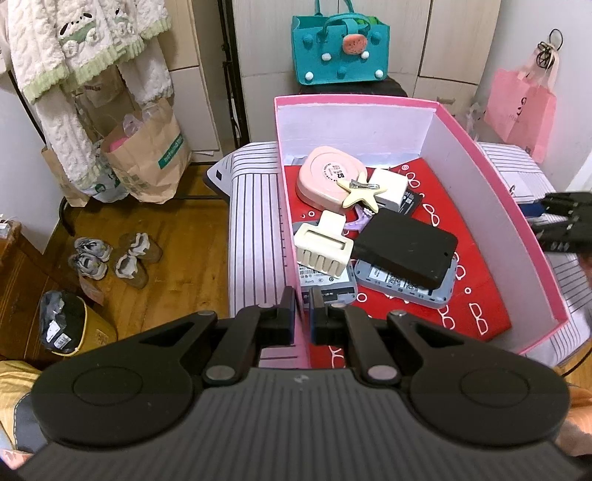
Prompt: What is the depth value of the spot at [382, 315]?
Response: ~23.1 cm

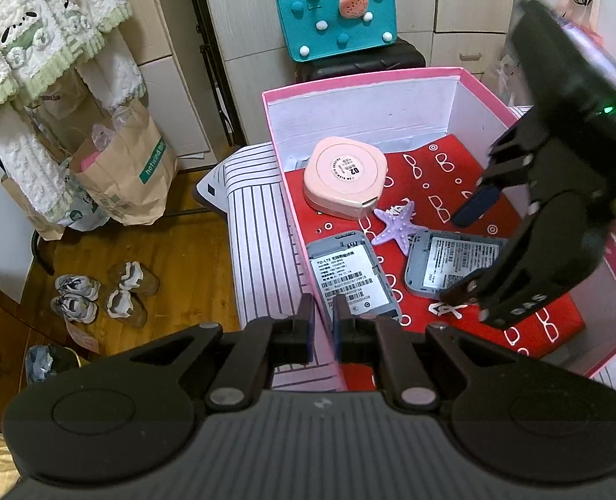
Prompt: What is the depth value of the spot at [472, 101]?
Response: ~27.0 cm

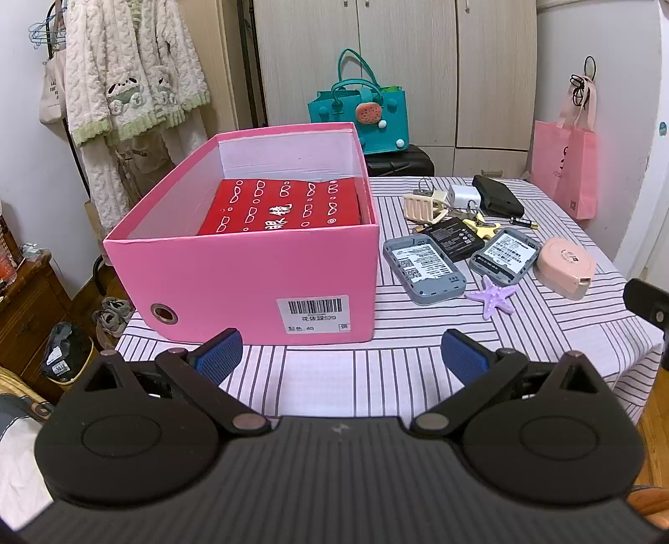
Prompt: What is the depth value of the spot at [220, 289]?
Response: ~20.6 cm

